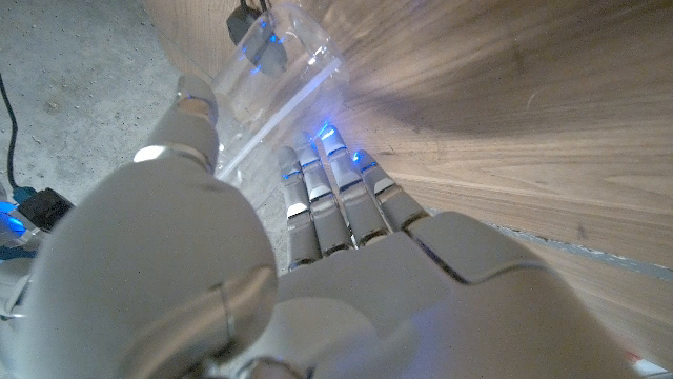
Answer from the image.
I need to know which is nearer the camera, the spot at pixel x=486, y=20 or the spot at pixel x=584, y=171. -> The nearer one is the spot at pixel x=486, y=20.
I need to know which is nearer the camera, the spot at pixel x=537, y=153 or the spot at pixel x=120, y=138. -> The nearer one is the spot at pixel x=537, y=153.
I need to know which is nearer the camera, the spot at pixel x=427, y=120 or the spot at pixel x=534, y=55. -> The nearer one is the spot at pixel x=534, y=55.
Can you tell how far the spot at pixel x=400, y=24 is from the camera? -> Somewhere near 0.135 m.
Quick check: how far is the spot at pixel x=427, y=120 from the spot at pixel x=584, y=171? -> About 0.097 m apart.
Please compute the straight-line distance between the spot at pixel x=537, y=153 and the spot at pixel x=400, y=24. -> Roughly 0.112 m.
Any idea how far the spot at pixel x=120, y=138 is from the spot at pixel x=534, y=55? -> The distance is about 0.835 m.
